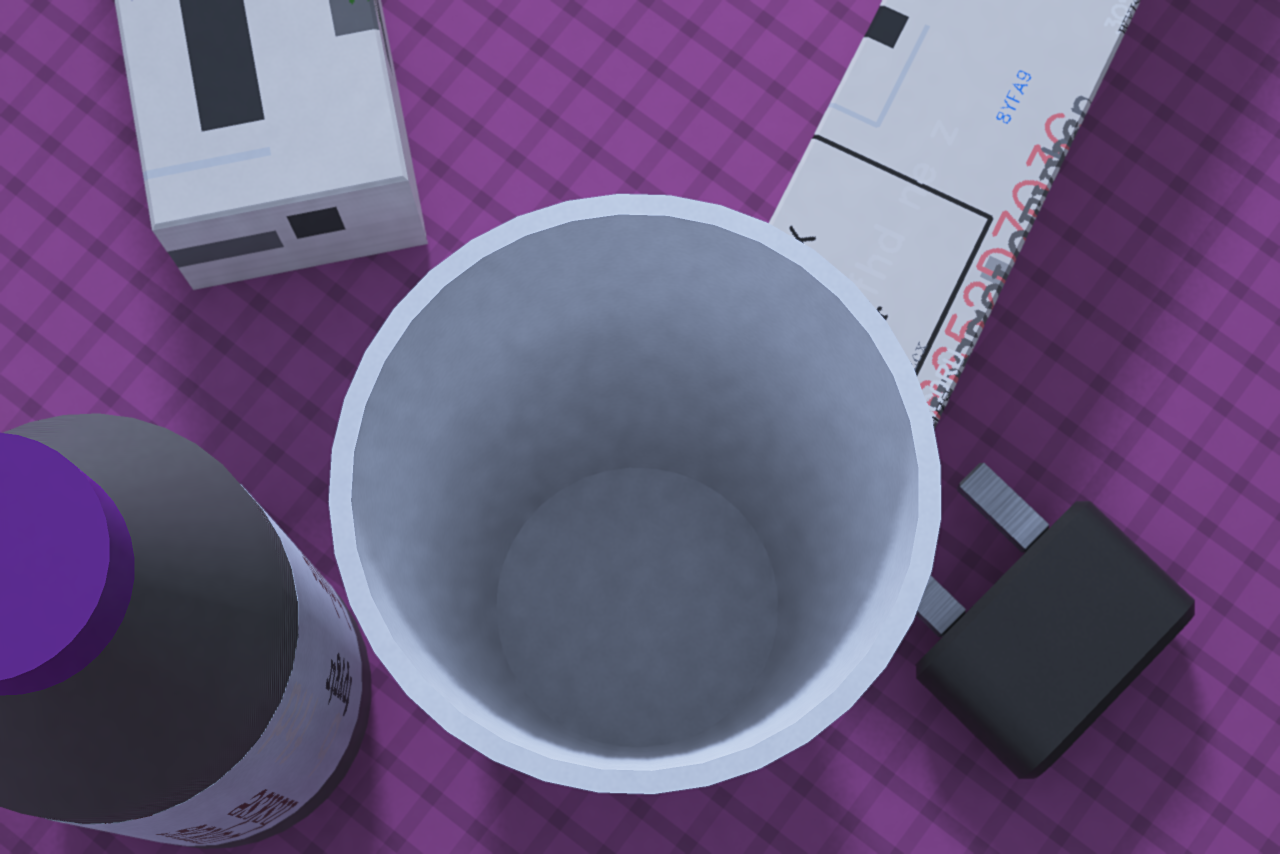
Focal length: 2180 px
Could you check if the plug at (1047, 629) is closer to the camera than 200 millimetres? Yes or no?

No

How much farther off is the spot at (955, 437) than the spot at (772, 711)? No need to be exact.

82 millimetres

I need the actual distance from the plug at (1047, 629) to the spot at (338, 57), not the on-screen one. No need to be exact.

161 millimetres

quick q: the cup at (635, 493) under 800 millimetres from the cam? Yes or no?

Yes

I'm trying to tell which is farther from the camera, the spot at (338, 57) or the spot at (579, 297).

The spot at (338, 57)

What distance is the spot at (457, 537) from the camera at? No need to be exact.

363 millimetres

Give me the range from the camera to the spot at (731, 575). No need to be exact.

401 millimetres

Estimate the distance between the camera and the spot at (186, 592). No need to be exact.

283 millimetres

